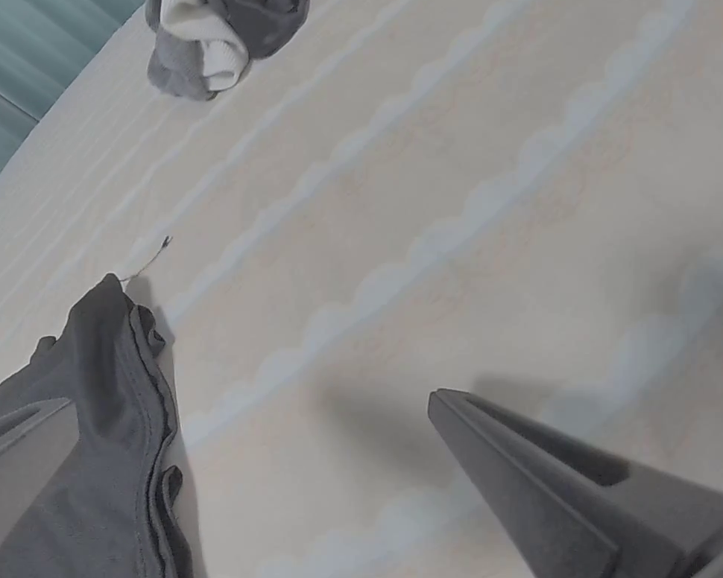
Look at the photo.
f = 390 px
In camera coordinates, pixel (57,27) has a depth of 939mm.
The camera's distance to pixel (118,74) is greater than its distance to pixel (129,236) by 280mm.
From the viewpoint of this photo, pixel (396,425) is 136mm away.
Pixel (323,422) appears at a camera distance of 148mm.
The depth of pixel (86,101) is 608mm.
